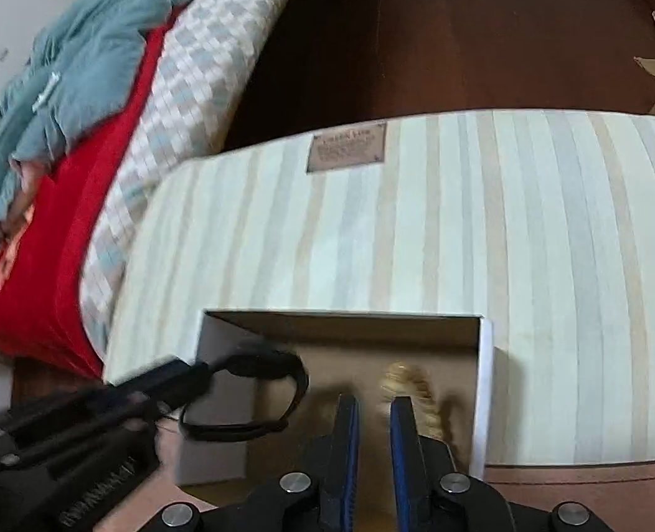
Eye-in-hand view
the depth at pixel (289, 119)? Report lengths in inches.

44.1

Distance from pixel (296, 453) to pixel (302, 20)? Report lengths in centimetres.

164.7

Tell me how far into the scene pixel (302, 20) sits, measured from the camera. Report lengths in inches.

54.8

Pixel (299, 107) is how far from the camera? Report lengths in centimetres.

112.8

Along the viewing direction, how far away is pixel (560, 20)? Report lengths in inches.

34.0

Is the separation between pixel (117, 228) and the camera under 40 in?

yes

